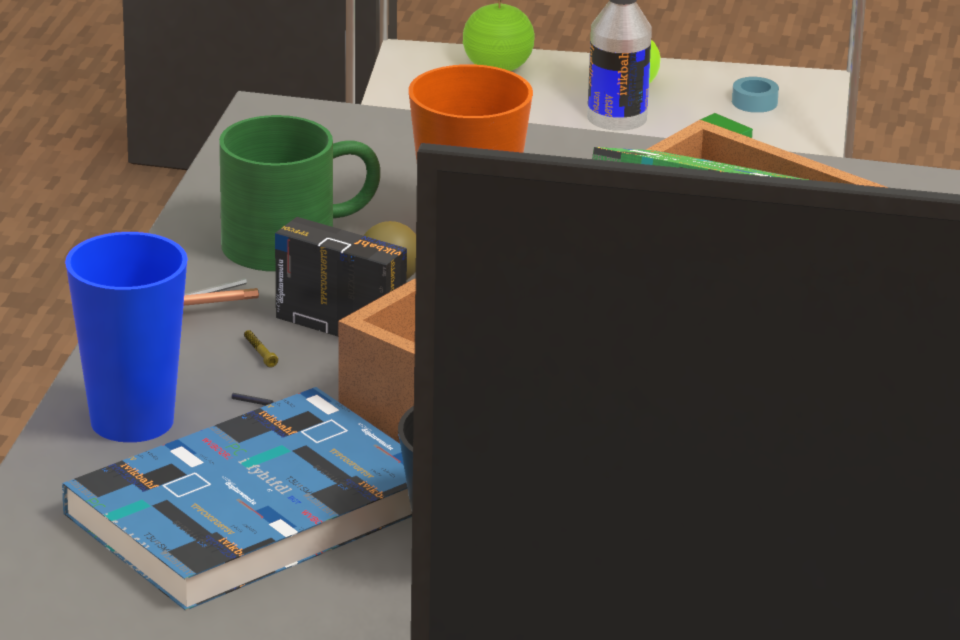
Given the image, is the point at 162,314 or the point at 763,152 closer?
the point at 162,314

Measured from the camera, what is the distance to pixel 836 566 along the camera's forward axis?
1.491 m

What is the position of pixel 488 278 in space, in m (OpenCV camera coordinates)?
(0.004, -0.018, 1.449)

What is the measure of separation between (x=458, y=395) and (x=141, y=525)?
18.93 inches

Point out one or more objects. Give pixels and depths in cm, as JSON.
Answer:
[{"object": "cup", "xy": [128, 330], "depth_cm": 198.9}, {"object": "bolt", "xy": [261, 349], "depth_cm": 212.8}]

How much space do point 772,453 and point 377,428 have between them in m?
0.603

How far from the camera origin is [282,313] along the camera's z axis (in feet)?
7.129

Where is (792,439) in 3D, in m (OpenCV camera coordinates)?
(0.139, 0.053, 1.462)

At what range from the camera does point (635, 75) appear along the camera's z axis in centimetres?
337.0

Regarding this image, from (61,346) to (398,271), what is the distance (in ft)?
5.071

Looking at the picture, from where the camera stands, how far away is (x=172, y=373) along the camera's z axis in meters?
2.029

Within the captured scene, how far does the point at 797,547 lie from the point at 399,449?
54.2 cm

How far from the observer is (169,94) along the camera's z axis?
3949 mm

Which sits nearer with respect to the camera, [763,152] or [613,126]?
[763,152]

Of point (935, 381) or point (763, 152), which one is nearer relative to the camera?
point (935, 381)

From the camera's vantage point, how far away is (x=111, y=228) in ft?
12.675

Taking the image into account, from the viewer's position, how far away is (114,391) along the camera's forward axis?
79.38 inches

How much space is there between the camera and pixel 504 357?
1467 mm
